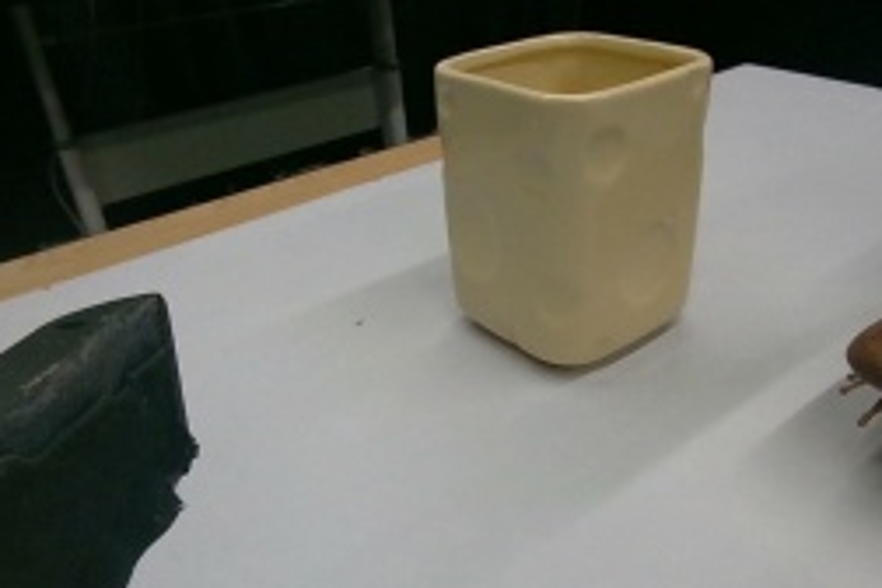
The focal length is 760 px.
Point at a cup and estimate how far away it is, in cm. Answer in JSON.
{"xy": [568, 106], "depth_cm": 23.9}
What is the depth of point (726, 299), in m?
0.347
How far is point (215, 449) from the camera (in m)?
0.272
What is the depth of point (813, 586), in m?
0.213
